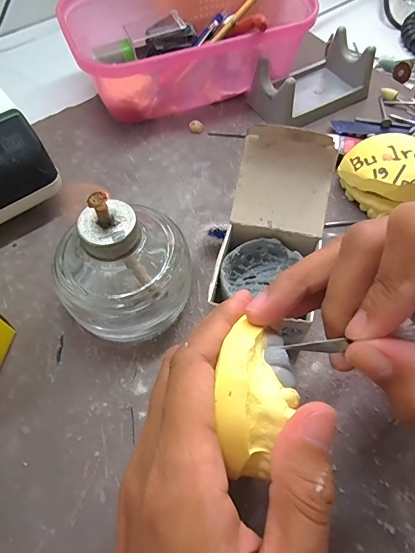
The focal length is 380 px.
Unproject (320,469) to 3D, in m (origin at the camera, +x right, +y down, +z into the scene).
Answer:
(0.035, 0.059, 0.119)

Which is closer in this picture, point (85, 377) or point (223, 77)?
point (85, 377)

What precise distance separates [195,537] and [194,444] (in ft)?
0.077

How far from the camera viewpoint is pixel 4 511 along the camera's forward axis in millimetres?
181

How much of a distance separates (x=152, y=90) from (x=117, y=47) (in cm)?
5.9

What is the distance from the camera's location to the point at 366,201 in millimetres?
256

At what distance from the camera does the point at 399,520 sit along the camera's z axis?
0.178 m

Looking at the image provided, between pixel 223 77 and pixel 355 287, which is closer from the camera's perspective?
pixel 355 287

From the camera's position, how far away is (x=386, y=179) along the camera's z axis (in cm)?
24.1

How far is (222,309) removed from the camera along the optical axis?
15.7 centimetres

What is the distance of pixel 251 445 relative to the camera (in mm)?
133

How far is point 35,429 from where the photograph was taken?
19.9cm

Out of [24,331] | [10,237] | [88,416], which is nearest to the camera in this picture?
[88,416]

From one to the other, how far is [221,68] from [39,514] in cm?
35.0

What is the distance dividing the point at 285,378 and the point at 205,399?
31mm

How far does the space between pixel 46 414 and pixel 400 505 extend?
17.9 centimetres

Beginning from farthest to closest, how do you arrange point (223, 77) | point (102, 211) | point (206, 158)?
point (223, 77)
point (206, 158)
point (102, 211)

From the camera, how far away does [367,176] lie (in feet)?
0.810

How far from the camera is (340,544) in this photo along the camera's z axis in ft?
0.568

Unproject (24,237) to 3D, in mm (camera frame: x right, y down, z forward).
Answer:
(-127, -28, 261)

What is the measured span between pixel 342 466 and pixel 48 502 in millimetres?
142

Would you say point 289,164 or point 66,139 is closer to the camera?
point 289,164

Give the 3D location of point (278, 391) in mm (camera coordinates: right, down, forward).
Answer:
(25, 41, 136)
